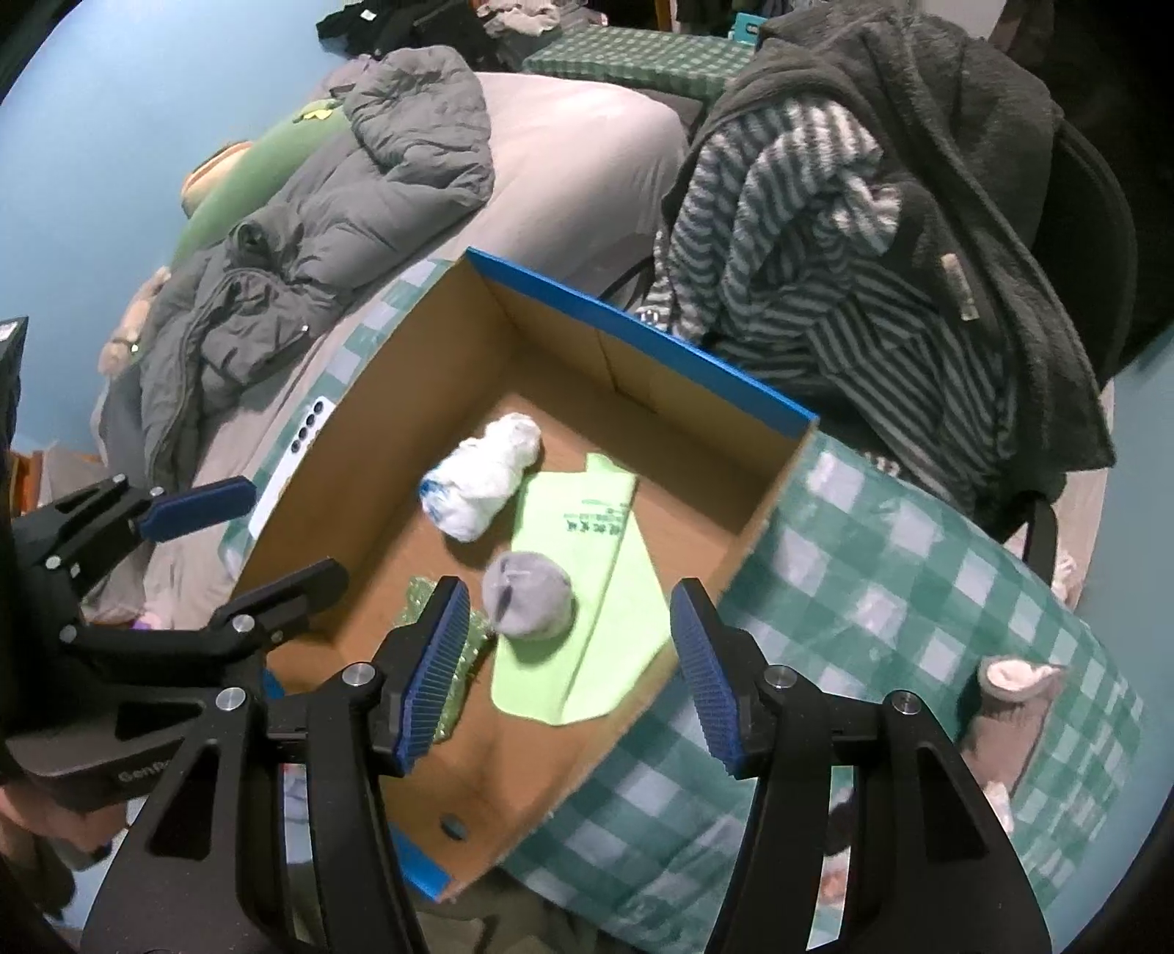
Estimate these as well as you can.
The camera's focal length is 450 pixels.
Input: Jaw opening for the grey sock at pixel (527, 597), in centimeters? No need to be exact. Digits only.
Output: 5
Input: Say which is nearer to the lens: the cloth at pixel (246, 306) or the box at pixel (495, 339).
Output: box
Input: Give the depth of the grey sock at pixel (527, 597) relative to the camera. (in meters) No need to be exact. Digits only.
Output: 0.25
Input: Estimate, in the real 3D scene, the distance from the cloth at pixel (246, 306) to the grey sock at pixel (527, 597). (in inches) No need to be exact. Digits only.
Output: 34
